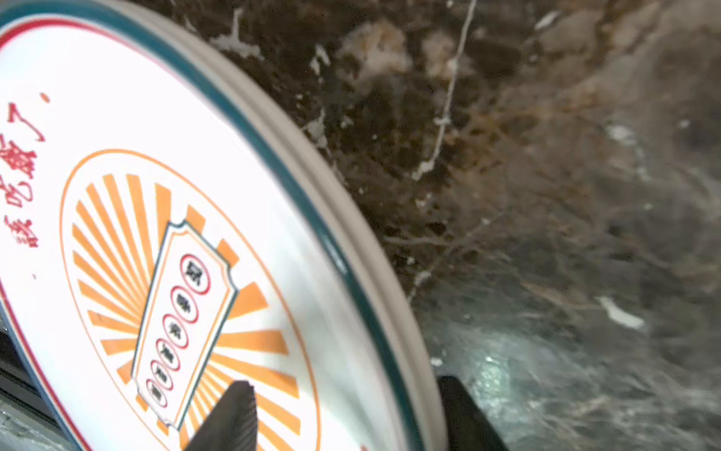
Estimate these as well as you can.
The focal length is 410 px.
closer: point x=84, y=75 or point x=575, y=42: Point x=575, y=42.
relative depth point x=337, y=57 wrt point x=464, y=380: -39 mm.
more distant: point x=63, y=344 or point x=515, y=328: Point x=63, y=344.
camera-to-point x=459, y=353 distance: 119 mm.
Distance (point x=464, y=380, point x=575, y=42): 90 mm.
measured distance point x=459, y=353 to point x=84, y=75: 119 mm.
